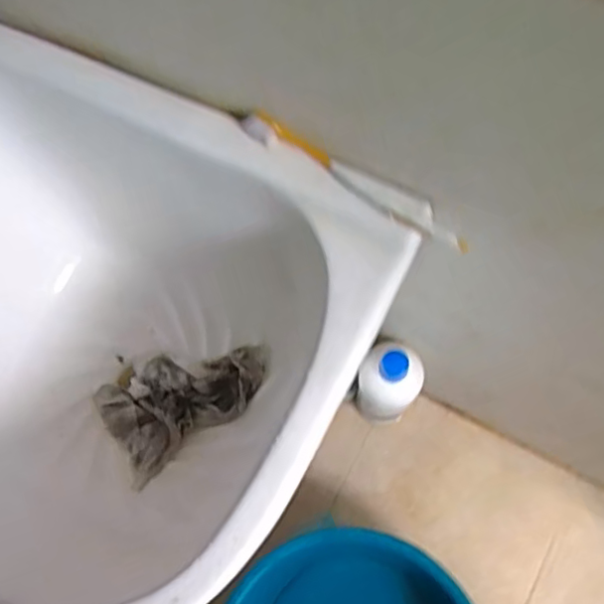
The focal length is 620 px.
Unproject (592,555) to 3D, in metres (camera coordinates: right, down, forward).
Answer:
(0.421, 0.367, 0.895)

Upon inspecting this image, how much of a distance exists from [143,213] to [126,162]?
0.07 m

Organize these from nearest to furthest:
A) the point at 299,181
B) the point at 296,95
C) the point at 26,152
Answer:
the point at 296,95, the point at 299,181, the point at 26,152

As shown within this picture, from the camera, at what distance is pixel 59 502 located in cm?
65.0

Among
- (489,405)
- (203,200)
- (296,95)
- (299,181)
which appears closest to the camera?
(296,95)

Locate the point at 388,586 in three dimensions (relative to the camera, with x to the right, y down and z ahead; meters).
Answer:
(0.108, 0.353, 0.767)

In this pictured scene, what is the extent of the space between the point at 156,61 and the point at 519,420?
0.62m

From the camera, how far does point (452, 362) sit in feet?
2.41

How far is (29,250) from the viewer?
658mm

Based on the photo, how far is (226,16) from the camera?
1.193 feet

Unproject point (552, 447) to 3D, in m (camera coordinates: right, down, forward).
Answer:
(0.357, 0.207, 0.880)

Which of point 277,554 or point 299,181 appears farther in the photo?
point 277,554

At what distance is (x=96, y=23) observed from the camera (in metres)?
0.44

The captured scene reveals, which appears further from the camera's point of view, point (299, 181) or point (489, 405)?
point (489, 405)

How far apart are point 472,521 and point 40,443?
607 millimetres

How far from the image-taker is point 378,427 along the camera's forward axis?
95.6 cm

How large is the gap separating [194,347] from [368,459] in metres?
0.36

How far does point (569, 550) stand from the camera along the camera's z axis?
2.920 ft

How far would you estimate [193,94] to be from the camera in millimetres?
452

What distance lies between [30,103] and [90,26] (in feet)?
0.38

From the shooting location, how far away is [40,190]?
616 mm

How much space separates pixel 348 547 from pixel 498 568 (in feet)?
0.83

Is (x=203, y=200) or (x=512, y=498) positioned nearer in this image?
(x=203, y=200)
